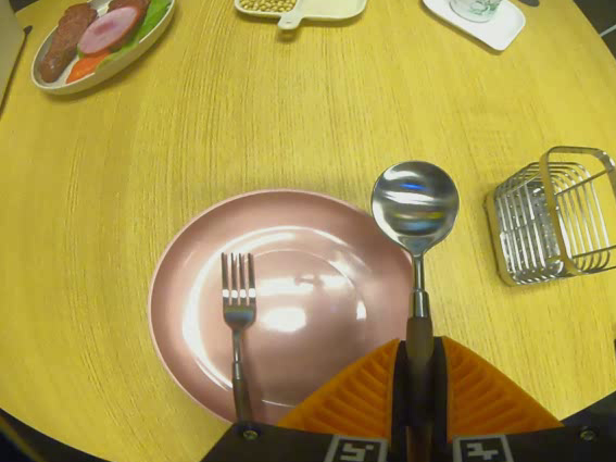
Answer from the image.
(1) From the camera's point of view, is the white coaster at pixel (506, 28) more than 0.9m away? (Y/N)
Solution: N.
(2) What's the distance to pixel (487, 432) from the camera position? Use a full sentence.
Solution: Relative to the camera, pixel (487, 432) sits at a depth of 0.069m.
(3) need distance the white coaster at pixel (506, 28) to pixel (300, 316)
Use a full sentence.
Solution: The distance from the white coaster at pixel (506, 28) to pixel (300, 316) is 0.483m.
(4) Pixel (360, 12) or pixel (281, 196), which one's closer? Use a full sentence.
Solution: Checking pixel (281, 196) against pixel (360, 12), the one with less depth is pixel (281, 196).
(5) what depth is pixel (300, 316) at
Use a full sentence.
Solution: The distance from the camera to pixel (300, 316) is 0.256m.
